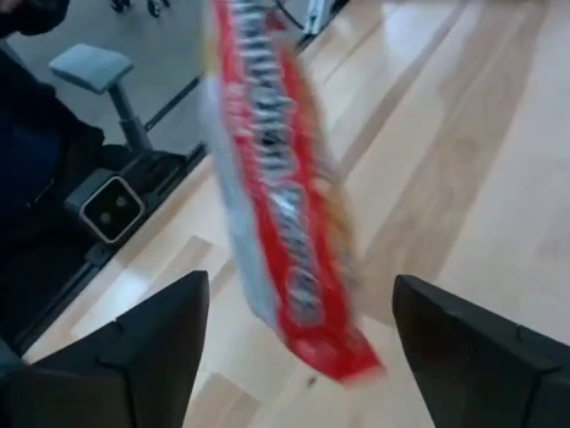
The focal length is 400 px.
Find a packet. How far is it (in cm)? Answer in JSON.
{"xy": [283, 195], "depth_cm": 10.5}
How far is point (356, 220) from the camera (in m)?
0.282
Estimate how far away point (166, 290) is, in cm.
9.2
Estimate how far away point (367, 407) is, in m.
0.206
